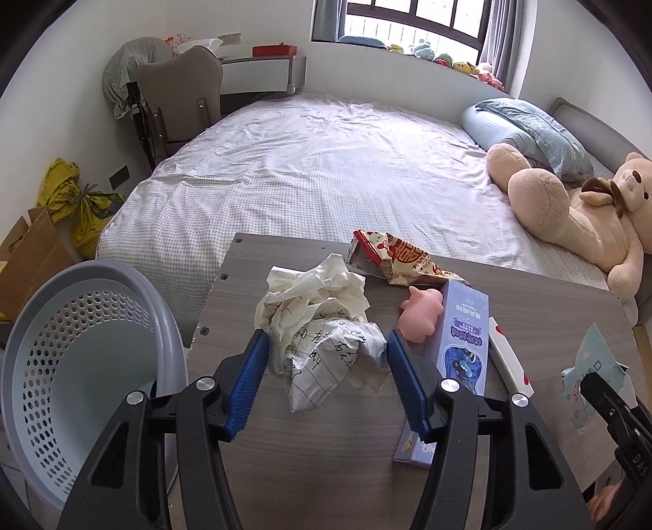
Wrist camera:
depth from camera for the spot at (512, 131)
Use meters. 0.772 m
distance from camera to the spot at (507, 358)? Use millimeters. 168 mm
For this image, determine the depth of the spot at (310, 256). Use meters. 0.242 m
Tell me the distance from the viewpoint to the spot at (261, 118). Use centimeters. 81.8 cm
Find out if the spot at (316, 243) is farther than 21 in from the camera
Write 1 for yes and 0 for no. 0
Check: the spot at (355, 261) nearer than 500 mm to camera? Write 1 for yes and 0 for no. 1
